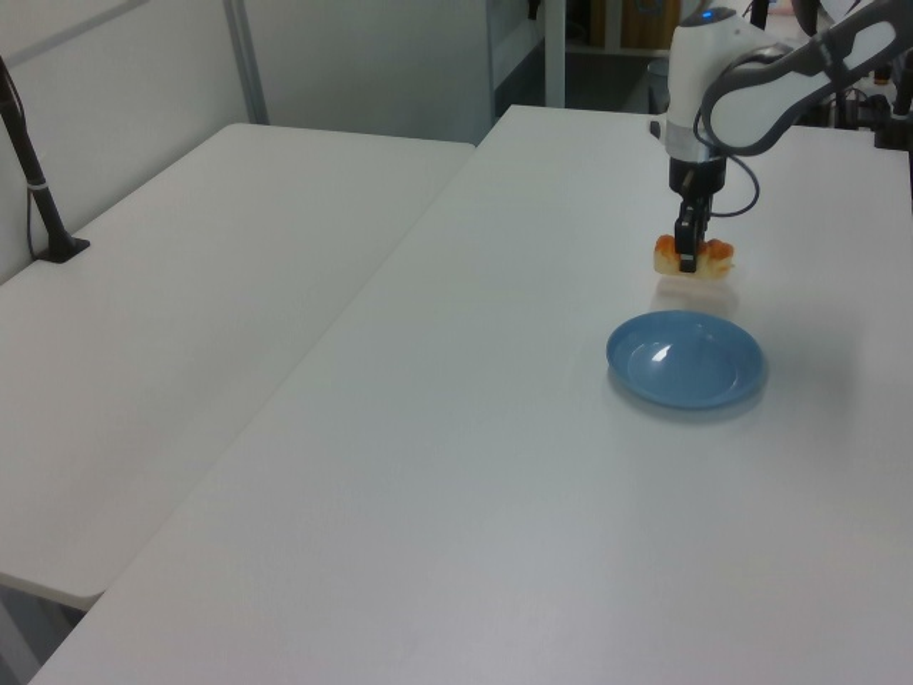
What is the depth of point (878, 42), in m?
0.892
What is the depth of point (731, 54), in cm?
106.0
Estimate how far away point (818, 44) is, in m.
0.921
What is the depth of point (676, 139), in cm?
114.0
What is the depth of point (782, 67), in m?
0.948
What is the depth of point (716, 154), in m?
1.133
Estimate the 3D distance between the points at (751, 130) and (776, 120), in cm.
2.9
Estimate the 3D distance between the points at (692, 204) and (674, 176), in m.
0.046
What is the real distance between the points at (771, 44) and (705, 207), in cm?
23.7
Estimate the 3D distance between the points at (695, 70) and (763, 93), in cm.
13.1
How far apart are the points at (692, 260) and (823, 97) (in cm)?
34.2
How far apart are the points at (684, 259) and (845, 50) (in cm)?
39.1
